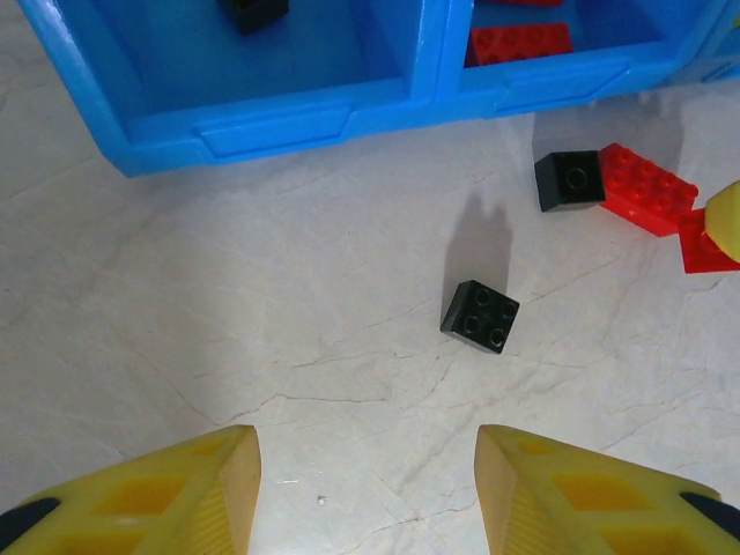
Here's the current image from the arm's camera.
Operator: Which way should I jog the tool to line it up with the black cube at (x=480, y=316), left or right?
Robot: Right
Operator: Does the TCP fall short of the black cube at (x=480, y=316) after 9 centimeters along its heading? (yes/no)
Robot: Yes
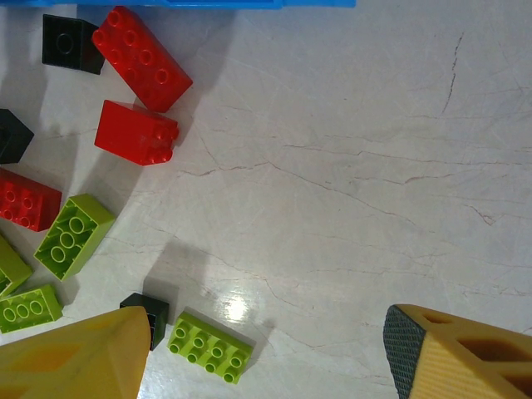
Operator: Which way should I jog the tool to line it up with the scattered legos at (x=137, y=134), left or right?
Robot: Left
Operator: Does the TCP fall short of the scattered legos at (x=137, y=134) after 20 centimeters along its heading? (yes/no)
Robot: No
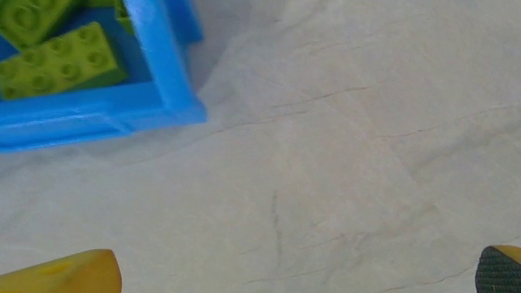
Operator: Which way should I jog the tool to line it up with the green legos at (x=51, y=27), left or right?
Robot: Left
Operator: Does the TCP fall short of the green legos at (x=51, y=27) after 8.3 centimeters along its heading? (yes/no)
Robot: Yes
